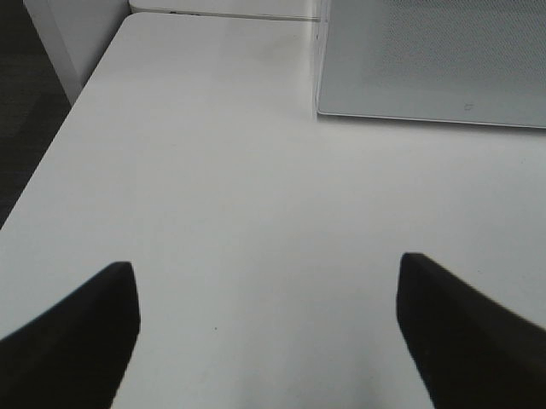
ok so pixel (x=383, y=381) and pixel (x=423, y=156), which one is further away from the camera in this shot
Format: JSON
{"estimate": "pixel (x=423, y=156)"}
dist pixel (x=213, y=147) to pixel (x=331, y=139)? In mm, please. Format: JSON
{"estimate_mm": 147}
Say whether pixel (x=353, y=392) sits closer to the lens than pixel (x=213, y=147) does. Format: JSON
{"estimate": true}
